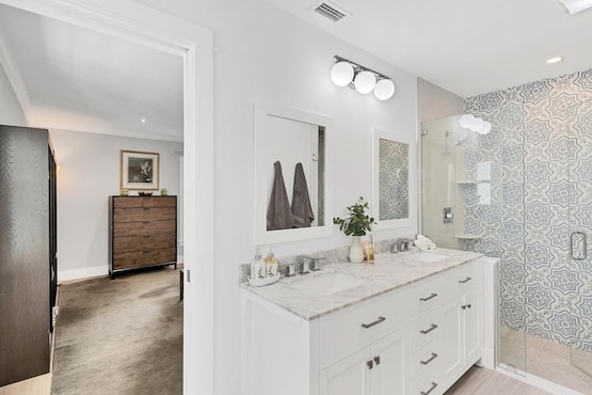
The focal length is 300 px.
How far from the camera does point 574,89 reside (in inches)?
103

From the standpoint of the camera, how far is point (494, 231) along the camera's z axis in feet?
9.38

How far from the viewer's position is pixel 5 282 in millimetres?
2223

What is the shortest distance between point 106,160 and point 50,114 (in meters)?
1.04

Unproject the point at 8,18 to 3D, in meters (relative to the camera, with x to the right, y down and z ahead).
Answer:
(-1.88, -1.16, 2.08)

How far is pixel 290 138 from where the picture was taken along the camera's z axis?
1897 millimetres

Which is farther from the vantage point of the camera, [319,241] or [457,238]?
[457,238]

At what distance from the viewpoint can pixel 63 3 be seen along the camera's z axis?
1.24 m

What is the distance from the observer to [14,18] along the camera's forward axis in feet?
6.83

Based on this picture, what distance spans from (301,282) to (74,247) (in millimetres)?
4798

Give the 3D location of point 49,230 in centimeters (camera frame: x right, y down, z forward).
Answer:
(-191, 26, 243)

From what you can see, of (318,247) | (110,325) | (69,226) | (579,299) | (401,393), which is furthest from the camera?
(69,226)

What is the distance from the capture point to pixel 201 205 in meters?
1.50

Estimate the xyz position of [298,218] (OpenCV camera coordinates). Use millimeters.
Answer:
(17, 134, 1928)

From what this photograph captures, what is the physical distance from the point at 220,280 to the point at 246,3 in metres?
1.50

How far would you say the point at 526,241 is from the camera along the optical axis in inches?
112

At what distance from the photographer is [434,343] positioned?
182 cm

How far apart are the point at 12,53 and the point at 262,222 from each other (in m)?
2.61

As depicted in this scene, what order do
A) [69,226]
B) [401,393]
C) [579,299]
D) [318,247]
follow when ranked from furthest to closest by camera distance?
[69,226]
[579,299]
[318,247]
[401,393]

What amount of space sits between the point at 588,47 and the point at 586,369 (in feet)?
7.98

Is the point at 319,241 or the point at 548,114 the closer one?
the point at 319,241

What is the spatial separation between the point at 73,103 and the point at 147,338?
9.81ft

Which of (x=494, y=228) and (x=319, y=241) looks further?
(x=494, y=228)
